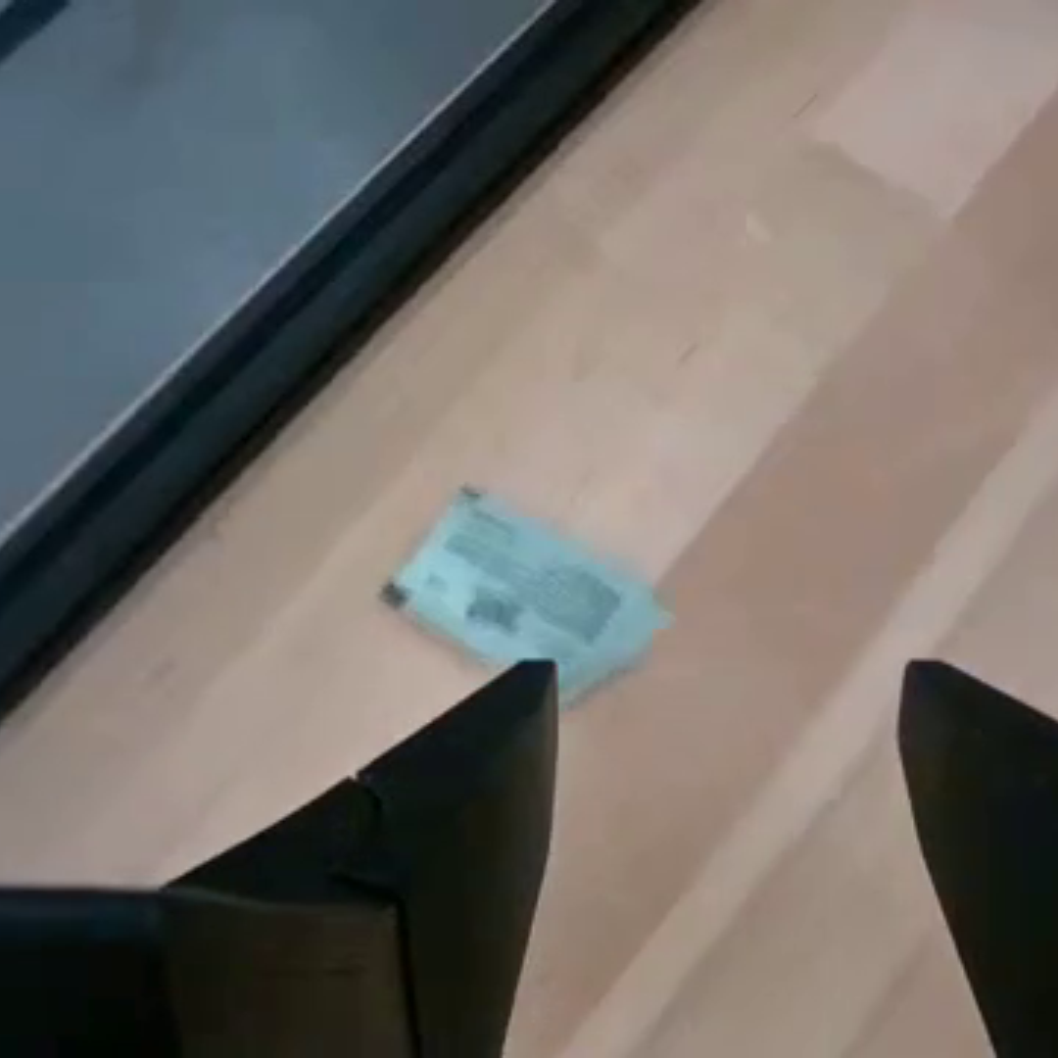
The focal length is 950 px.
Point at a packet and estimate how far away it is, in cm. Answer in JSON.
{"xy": [527, 598], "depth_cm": 22.0}
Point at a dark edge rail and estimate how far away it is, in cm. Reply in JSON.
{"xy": [168, 468], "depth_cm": 21.6}
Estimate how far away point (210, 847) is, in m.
0.21
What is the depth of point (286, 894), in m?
0.06
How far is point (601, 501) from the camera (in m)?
0.23
